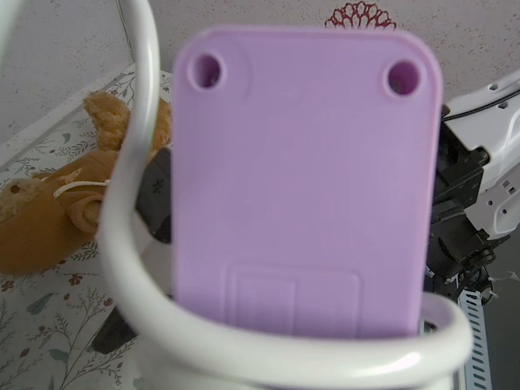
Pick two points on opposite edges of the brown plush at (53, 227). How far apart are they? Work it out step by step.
Real size ~ 10.7 cm
Edges: (35, 176), (65, 258)
Size in pixels = sqrt((65 - 35)**2 + (258 - 176)**2) = 87 px
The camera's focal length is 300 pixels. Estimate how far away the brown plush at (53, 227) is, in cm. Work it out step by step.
Distance from the camera = focal length * real size / size in pixels = 300 * 10.7 / 87 = 36.9 cm
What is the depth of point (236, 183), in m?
0.06
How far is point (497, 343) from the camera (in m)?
0.46
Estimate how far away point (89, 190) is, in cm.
40.2
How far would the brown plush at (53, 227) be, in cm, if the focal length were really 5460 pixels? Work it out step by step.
Distance from the camera = focal length * real size / size in pixels = 5460 * 10.7 / 87 = 671.5 cm
